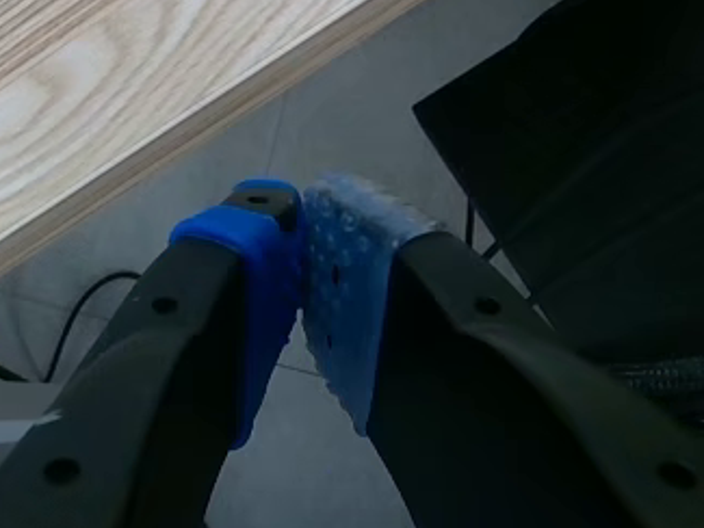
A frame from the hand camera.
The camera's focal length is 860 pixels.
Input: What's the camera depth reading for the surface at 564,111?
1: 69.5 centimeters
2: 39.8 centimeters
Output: 2
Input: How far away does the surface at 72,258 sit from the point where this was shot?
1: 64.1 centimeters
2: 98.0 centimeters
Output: 2
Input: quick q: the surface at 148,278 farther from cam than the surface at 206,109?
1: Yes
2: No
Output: 2
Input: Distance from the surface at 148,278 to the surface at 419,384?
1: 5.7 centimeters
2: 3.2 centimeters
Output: 2
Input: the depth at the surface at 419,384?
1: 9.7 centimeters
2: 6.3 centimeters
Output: 1
